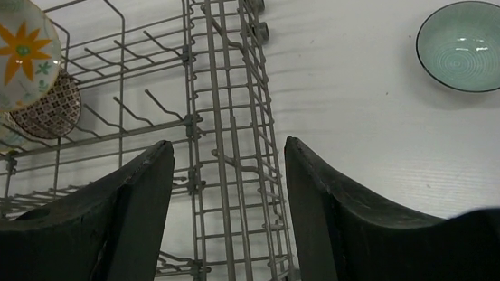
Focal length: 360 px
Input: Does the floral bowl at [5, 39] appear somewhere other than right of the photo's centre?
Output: yes
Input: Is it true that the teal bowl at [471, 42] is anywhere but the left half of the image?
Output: yes
